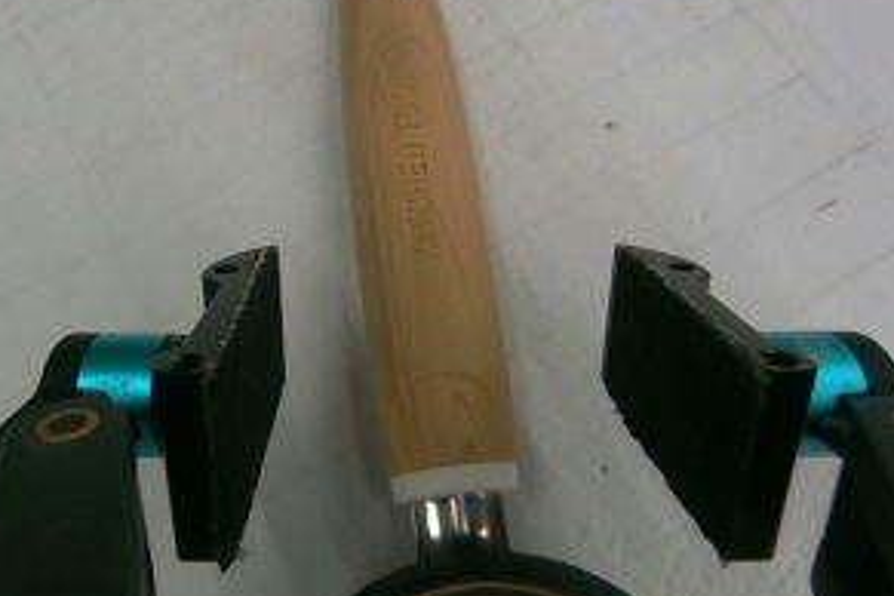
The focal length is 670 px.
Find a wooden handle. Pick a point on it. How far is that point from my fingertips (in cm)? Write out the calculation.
Where the fingertips would meet: at (431, 323), depth: about 11.2 cm
Wooden handle: at (416, 201), depth: about 12.3 cm
Forward = object depth - fingertip depth = 12.3 - 11.2 = 1.1 cm
Right of the fingertips: about -0.2 cm
Down from the fingertips: about -2.2 cm
Distance = sqrt(forward^2 + right^2 + down^2) = sqrt(1.1^2 + (-0.2)^2 + (-2.2)^2) = 2.5 cm
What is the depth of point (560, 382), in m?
0.12
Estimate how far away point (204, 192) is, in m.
0.14
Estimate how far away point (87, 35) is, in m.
0.15
